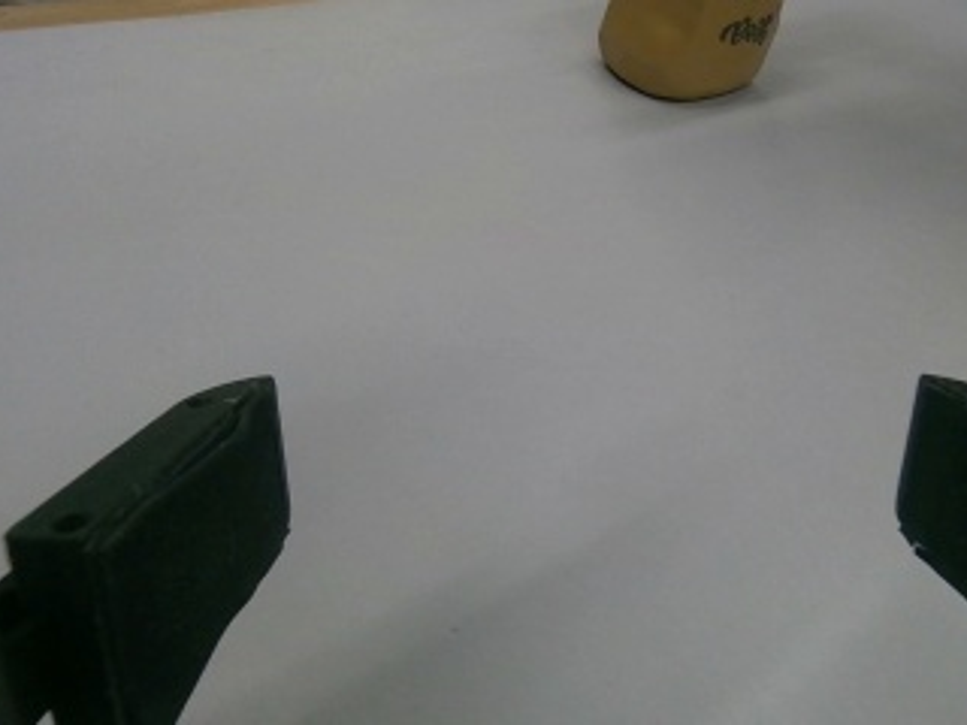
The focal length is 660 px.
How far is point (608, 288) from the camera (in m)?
0.21
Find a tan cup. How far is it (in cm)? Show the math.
Location: (684, 46)
Edge pixels: (602, 49), (766, 49)
Size in the image = 766 − 602 = 164 px
Physical size ≈ 7.7 cm
Distance = focal length × physical size ÷ size in the image = 660 × 7.7 ÷ 164 = 31.0 cm
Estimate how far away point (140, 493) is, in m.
0.06
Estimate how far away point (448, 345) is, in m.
0.18
